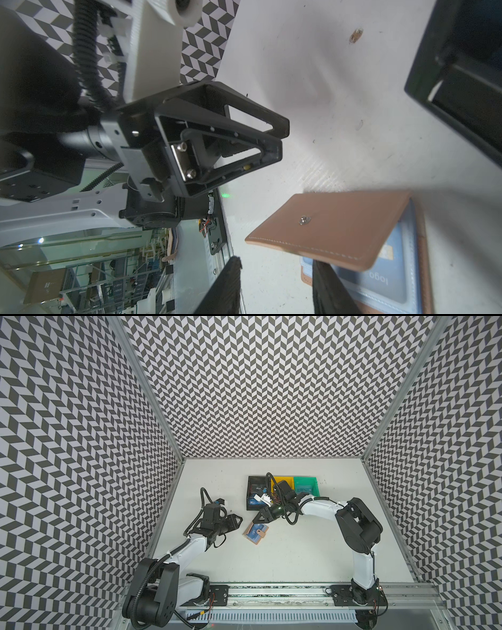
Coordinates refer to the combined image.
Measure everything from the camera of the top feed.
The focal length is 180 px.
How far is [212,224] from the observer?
354mm

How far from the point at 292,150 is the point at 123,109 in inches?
6.04

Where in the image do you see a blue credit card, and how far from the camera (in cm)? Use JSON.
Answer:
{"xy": [384, 277], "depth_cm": 11.7}

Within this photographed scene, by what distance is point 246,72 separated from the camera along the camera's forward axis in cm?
30.9

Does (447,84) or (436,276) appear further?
(436,276)

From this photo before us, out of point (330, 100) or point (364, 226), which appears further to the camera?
point (330, 100)

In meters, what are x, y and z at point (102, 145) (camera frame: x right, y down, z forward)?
(-0.121, -0.009, 0.152)

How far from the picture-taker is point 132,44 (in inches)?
4.45

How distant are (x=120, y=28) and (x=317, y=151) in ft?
0.56

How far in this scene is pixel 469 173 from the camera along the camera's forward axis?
0.09 m

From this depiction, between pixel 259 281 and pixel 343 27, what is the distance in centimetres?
27.9

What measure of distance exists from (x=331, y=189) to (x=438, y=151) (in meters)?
0.07

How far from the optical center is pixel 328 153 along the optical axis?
0.536 ft

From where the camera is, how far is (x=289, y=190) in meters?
0.20

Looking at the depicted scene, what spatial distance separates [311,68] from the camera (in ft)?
0.62

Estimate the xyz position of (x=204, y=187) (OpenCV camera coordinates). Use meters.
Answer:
(-0.034, 0.022, 0.135)

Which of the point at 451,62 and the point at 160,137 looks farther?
the point at 160,137

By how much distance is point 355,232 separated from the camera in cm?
9.5
